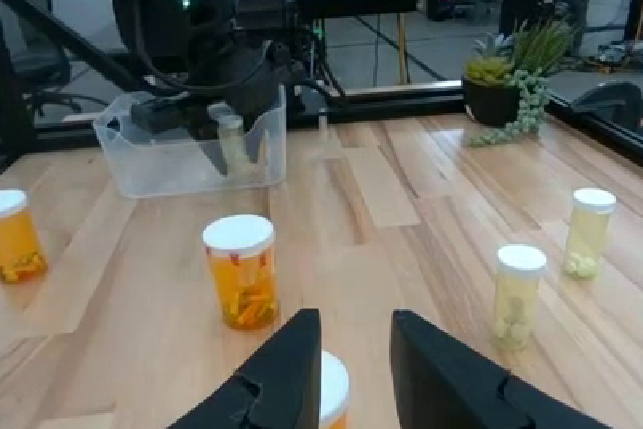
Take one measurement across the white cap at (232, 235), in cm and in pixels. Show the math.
Actual size ≈ 4.5 cm
Edges: (203, 235), (273, 235)
Size in the image = 273 - 203 = 70 px
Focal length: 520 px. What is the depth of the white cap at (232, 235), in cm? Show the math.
Depth = focal length * actual size / size in the image = 520 * 4.5 / 70 = 33.4 cm
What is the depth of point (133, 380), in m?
0.314
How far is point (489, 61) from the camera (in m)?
0.660
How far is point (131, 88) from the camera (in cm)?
65.7
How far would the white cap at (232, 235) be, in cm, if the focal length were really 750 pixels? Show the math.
Depth = focal length * actual size / size in the image = 750 * 4.5 / 70 = 48.2 cm
